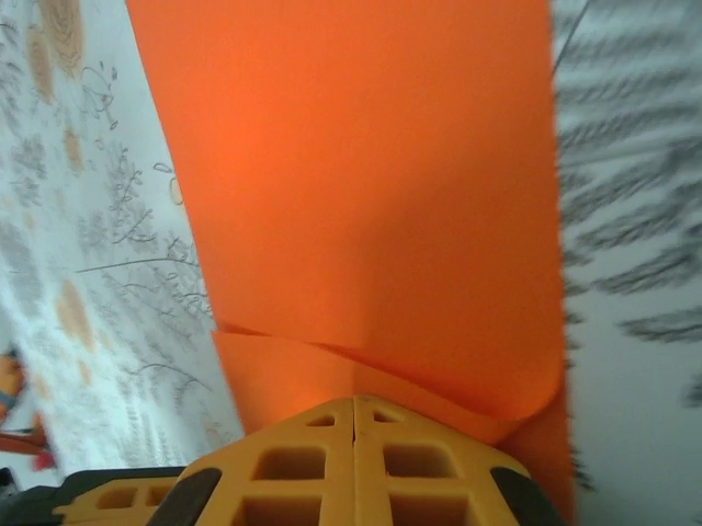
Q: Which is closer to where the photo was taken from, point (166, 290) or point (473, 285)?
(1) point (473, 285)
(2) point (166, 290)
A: 1
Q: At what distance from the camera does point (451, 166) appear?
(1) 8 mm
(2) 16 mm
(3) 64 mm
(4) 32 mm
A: 3
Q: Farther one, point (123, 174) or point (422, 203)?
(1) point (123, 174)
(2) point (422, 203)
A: 1
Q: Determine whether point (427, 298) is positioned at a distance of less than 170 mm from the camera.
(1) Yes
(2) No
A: 1
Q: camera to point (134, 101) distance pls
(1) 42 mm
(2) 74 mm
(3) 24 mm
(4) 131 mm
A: 4
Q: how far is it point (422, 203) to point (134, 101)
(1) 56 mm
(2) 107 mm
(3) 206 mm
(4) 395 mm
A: 2
